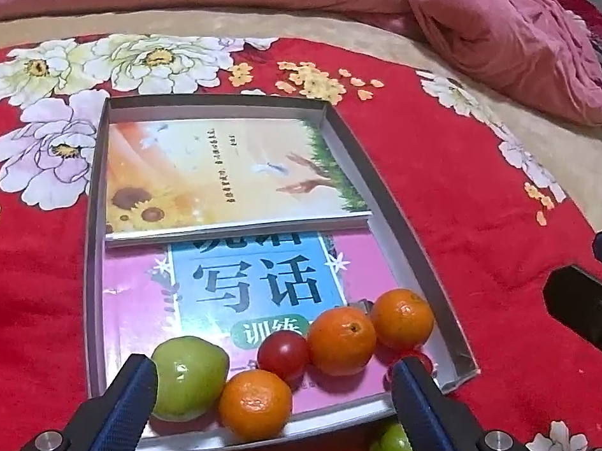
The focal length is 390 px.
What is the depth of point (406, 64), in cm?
58.8
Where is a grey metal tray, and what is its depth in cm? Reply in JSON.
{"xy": [446, 346], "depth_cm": 24.9}
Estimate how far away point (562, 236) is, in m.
0.367
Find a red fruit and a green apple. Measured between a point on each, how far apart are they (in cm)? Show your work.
Red fruit: pixel (284, 355), depth ≈ 21.3 cm
Green apple: pixel (192, 366), depth ≈ 18.4 cm
Difference across the image ≈ 4.5 cm
Depth difference = 21.3 − 18.4 = 2.9 cm
Straight-line distance = √(difference across the image² + depth difference²) = √(4.5² + 2.9²) = 5.4 cm
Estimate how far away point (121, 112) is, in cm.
32.7
